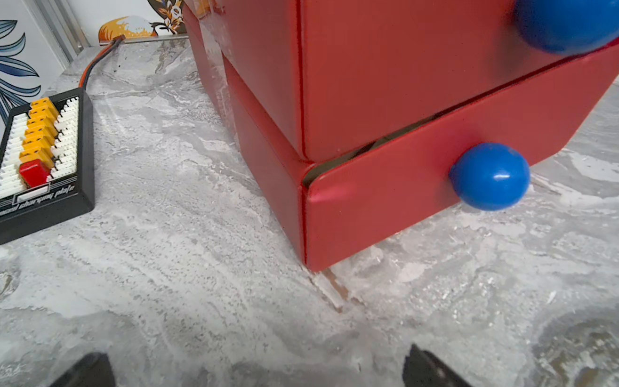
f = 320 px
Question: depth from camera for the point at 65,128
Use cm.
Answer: 23.5

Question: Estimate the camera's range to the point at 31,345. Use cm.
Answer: 14.6

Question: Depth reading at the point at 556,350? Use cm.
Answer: 15.8

